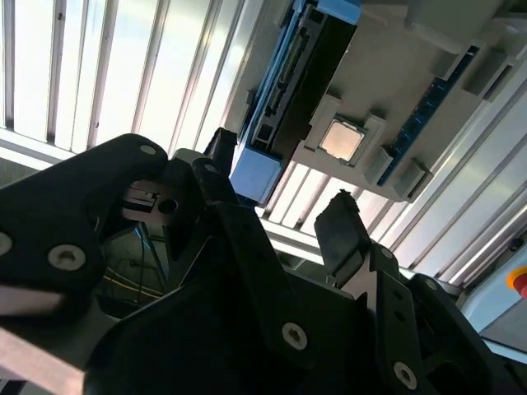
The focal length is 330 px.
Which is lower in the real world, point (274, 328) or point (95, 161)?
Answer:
Point (95, 161)
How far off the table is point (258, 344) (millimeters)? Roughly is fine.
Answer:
About 272 mm
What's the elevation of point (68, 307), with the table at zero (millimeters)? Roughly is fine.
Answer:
About 271 mm
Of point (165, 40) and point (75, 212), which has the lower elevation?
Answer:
Point (165, 40)
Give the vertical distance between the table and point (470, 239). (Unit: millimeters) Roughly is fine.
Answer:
About 0 mm
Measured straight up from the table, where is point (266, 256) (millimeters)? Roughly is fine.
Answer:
About 248 mm
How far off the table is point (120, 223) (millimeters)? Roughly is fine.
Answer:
About 234 mm
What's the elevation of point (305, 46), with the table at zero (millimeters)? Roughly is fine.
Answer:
About 156 mm
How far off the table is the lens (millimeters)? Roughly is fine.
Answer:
About 309 mm
